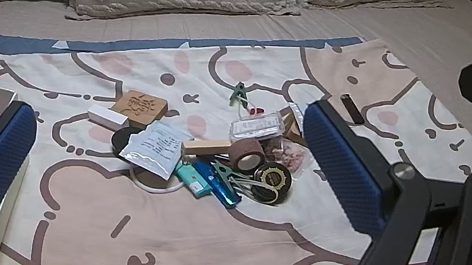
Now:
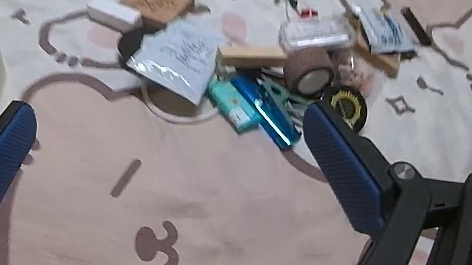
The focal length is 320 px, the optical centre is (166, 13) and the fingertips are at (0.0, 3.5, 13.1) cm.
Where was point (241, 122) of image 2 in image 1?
[198, 191]
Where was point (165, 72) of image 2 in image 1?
[145, 159]
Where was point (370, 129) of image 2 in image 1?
[296, 192]
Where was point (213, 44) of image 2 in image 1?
[180, 139]
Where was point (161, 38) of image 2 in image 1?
[142, 135]
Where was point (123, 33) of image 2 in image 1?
[115, 131]
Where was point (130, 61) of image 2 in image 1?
[120, 152]
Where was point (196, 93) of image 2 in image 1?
[167, 172]
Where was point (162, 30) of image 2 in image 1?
[144, 129]
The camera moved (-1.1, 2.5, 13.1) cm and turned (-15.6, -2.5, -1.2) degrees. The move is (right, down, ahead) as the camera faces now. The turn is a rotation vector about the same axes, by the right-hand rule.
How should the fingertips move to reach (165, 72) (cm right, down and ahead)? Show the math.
Same point in image 1: (145, 159)
Lens distortion: too large to triangulate
Depth by eye ≈ 26.8 cm
Right of the camera ≈ -0.1 cm
Down from the camera ≈ 5.1 cm
Offset = (right, down, depth) − fingertips = (-0.1, 5.1, 26.8) − (0.0, 3.5, 13.1) = (-0.1, 1.6, 13.7) cm
Would the fingertips close on that exact spot? no
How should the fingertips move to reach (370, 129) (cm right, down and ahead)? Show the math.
Same point in image 1: (296, 192)
Lens distortion: too large to triangulate
Depth by eye ≈ 22.6 cm
Right of the camera ≈ 17.9 cm
Down from the camera ≈ 10.3 cm
Offset = (right, down, depth) − fingertips = (17.9, 10.3, 22.6) − (0.0, 3.5, 13.1) = (17.9, 6.8, 9.5) cm
Would the fingertips close on that exact spot? no
